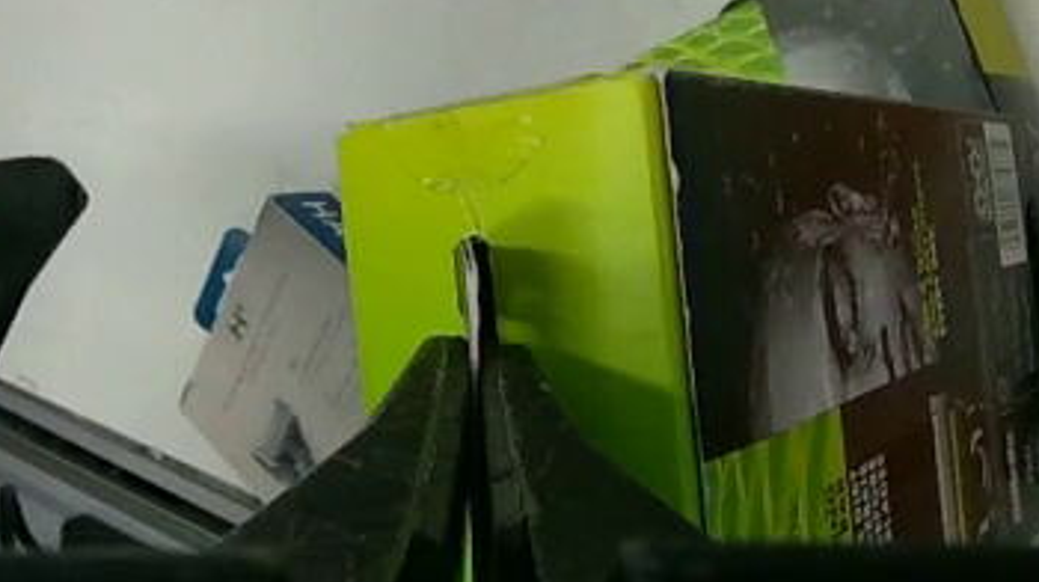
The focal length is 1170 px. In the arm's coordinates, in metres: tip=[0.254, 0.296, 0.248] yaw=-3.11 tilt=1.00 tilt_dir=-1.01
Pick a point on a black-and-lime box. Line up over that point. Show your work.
Black-and-lime box: pixel (850, 230)
Where the gripper would land: (985, 228)
Gap right in the picture ~ 0.024 m (measured parallel to the ground, though from here the point appears left of the landing spot)
Gap up in the picture ~ 0.011 m
Picture right, in the arm's axes = (cos(yaw), sin(yaw)) = (cos(-3.11), sin(-3.11)) = (-1.000, -0.032)
Picture up, in the arm's axes = (-sin(yaw), cos(yaw)) = (0.032, -1.000)
Move = gap right * picture right + gap up * picture up = 0.024 * (-1.000, -0.032) + 0.011 * (0.032, -1.000) = (-0.024, -0.012) m
Target = tip + move = (0.254, 0.296) + (-0.024, -0.012) = (0.230, 0.284) m
Distance to move = sqrt((-0.024)**2 + (-0.012)**2) = 0.027 m
Lined up before the move (within 0.02 m)? 0.027 >= 0.02, so no
